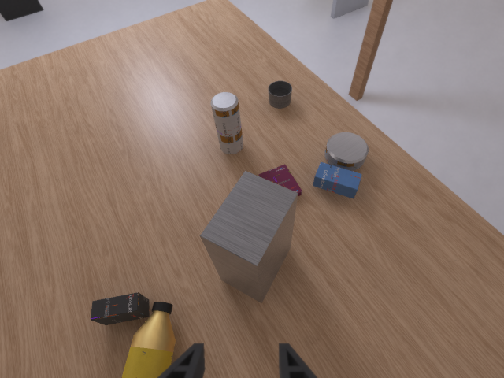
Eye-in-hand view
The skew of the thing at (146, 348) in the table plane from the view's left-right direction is 84 degrees.
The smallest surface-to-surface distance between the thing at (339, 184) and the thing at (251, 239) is 5.6 in.
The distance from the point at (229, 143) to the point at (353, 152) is 10.1 in.
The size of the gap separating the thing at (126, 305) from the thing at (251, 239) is 4.9 in.
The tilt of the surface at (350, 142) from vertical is 90 degrees.
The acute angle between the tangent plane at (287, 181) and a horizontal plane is 0 degrees.
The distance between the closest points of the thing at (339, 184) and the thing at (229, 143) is 6.9 in.
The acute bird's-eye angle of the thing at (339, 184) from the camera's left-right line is 24 degrees.
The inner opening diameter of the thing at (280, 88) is 2.2 in.
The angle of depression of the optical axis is 57 degrees.
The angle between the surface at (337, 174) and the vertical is 90 degrees.
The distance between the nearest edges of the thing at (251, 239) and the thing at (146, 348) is 3.3 in.
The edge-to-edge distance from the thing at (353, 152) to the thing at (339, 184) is 0.6 in.
